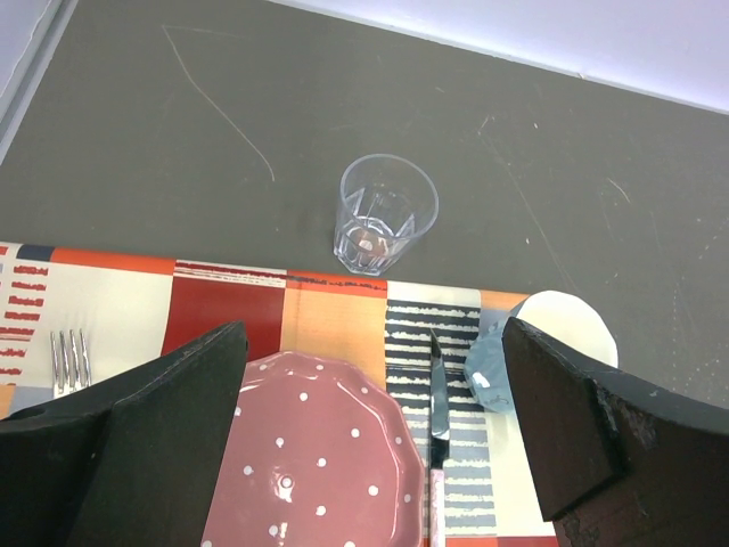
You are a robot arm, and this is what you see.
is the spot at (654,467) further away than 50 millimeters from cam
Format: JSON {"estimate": true}
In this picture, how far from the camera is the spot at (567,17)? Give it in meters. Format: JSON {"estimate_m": 0.606}
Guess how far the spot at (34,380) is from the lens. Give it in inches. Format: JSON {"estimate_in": 12.6}
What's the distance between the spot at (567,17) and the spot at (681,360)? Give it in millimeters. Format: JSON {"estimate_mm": 470}
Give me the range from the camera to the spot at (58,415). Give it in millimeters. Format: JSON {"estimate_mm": 73}
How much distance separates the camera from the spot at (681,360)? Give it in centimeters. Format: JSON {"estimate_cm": 47.7}
